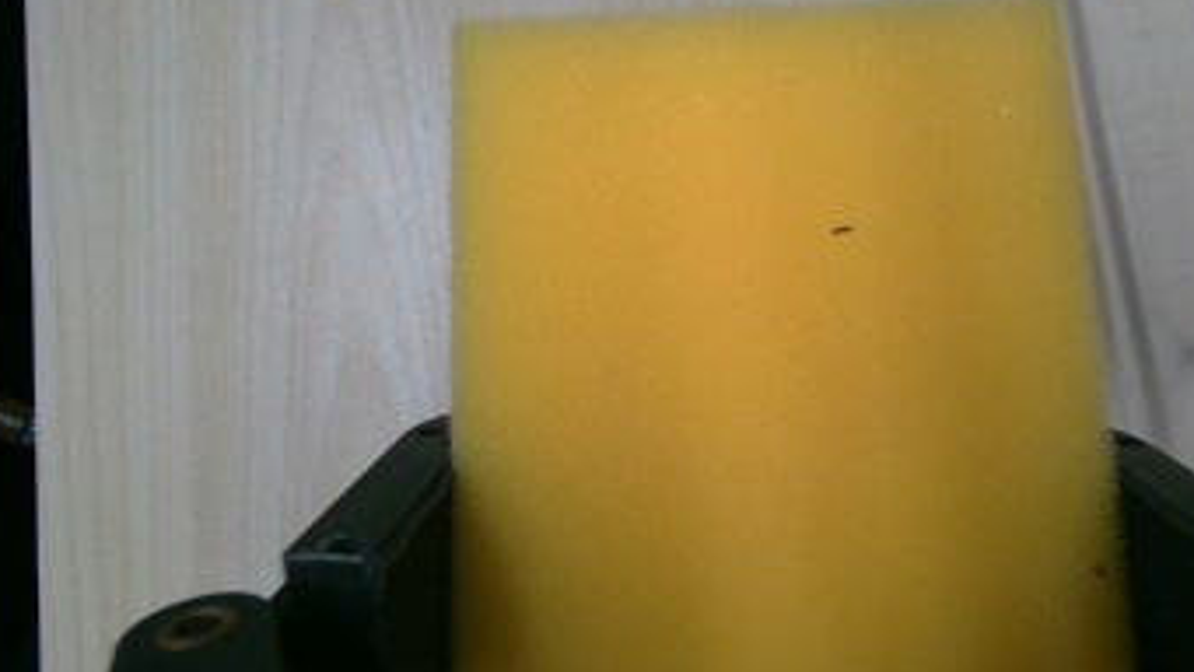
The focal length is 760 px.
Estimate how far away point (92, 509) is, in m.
0.156
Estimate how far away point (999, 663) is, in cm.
6.6
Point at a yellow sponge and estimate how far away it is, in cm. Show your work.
Position in the image: (789, 579)
Endpoints: (453, 413), (1101, 407)
Apparent size = √((1101 − 453)² + (413 − 407)²) = 648 px
Real size ≈ 5.9 cm
Depth = focal length × real size / apparent size = 760 × 5.9 / 648 = 6.9 cm
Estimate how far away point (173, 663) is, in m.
0.056
